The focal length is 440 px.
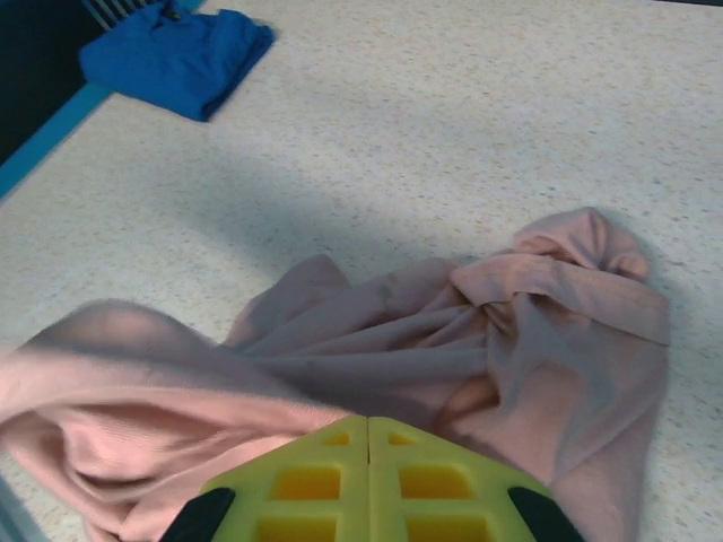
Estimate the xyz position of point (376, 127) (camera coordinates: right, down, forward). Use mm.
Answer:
(14, -153, 454)

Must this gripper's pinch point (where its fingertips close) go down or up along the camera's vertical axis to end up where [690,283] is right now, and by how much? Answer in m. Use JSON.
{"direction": "up", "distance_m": 0.029}

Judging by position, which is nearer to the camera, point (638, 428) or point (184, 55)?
point (638, 428)

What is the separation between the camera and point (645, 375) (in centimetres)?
26.5

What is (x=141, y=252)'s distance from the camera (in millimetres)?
458

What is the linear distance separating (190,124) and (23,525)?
43.2 cm

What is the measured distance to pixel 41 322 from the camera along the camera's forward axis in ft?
1.470

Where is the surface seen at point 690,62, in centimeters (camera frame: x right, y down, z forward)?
(29.2, -19.0, 39.1)

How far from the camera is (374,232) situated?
1.293 feet

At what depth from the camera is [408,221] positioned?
38.9cm

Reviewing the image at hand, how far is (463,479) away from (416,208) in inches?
13.40

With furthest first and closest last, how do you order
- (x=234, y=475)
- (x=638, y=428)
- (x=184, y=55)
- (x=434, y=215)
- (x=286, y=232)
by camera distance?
(x=184, y=55), (x=286, y=232), (x=434, y=215), (x=638, y=428), (x=234, y=475)

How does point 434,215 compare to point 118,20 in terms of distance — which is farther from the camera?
point 118,20

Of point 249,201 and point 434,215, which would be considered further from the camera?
point 249,201

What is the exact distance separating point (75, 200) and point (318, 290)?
0.394 metres

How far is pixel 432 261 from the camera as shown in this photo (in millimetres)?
310

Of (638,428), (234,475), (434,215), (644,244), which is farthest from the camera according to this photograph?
(434,215)

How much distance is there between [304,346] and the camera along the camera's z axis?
27.2cm

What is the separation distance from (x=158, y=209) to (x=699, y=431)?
0.507 m

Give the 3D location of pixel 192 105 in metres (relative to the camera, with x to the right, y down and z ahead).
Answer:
(-0.200, -0.200, 0.516)

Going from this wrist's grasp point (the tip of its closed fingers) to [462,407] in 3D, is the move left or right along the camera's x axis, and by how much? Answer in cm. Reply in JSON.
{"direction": "right", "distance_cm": 5.5}

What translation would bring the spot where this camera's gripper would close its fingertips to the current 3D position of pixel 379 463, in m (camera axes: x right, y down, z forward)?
(0.001, -0.005, -0.023)

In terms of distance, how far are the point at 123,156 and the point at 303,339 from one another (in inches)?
16.45

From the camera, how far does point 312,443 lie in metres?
0.078

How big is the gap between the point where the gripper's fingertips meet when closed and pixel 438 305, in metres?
0.202

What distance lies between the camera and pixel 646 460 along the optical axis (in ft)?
0.860

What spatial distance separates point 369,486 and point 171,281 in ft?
1.350
